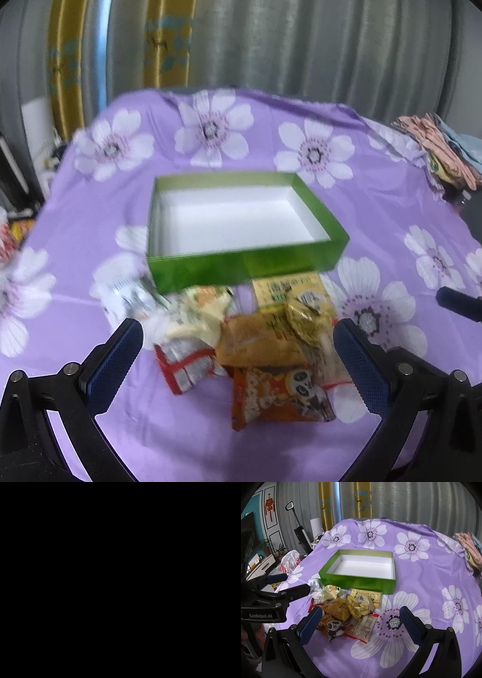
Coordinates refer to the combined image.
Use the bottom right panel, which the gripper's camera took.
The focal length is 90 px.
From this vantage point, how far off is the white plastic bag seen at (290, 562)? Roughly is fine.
68 cm

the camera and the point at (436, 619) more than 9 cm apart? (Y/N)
Y

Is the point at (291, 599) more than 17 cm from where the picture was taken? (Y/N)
N

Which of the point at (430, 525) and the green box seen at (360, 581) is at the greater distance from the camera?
The point at (430, 525)

